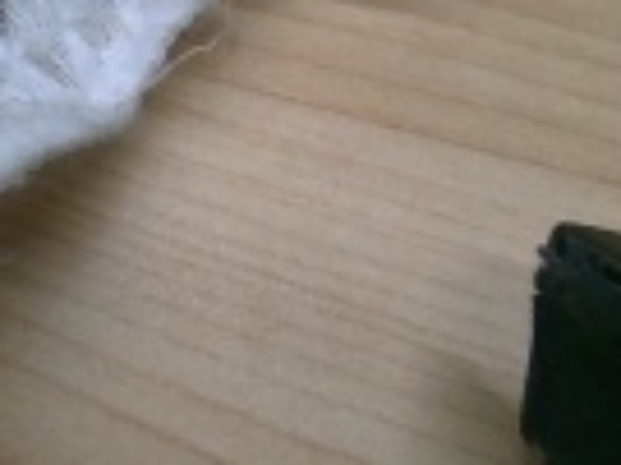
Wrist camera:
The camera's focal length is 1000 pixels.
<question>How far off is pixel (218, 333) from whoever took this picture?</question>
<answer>4.6 in</answer>
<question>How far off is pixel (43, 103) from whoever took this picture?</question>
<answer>3.7 in</answer>
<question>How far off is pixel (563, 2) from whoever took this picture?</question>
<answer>5.6 in</answer>
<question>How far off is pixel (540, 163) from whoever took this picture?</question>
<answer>5.2 in</answer>
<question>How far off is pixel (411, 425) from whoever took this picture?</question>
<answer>4.6 in</answer>
